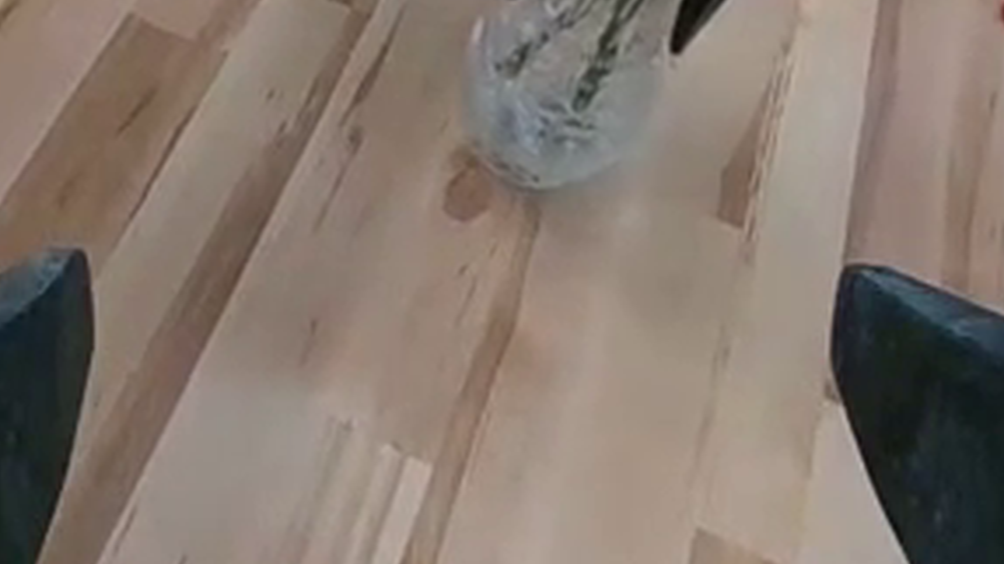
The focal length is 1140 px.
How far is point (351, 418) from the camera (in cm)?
39.2
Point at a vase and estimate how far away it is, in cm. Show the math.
Pixel: (568, 61)
Opposite edges: (499, 8), (661, 82)
Span in pixels = √((661 - 499)² + (82 - 8)²) = 178 px
True span ≈ 6.8 cm
Depth = focal length · true span / span in pixels = 1140 · 6.8 / 178 = 43.6 cm
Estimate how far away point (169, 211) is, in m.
0.417
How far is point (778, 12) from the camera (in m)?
0.543
